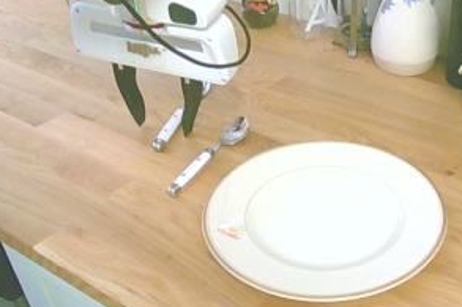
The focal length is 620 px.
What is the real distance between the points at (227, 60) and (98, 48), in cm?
16.3
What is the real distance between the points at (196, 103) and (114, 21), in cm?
13.2
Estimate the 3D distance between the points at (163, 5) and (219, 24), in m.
0.066
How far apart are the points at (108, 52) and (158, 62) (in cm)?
6.6
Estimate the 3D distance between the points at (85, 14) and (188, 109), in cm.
15.6
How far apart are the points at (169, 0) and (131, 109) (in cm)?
19.6
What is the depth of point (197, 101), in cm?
77.4
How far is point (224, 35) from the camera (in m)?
0.690
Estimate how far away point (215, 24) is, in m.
0.683
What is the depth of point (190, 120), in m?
0.782
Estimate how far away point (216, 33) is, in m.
0.679
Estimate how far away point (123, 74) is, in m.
0.763
